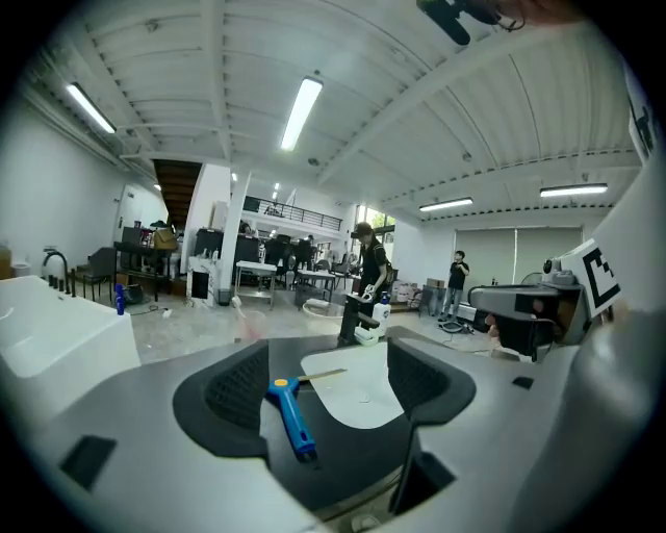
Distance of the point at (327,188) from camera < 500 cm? yes
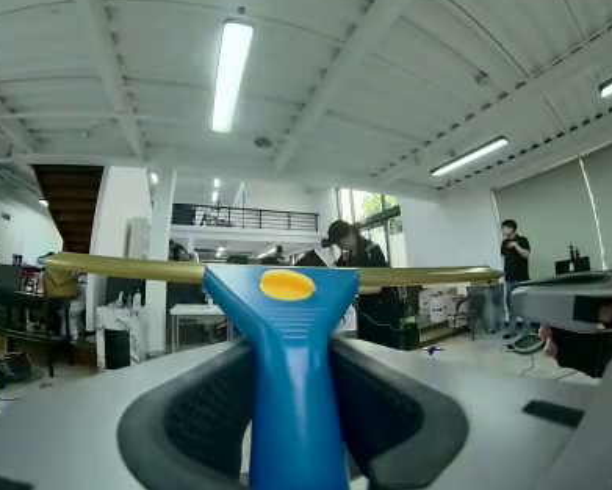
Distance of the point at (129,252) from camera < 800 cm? yes
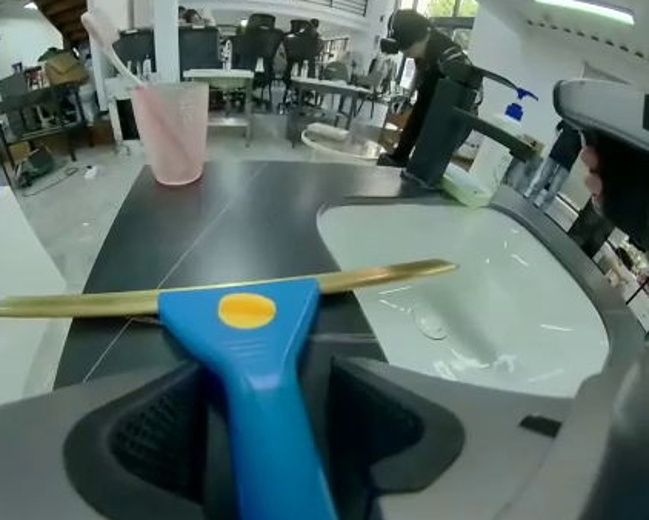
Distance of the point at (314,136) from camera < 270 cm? yes
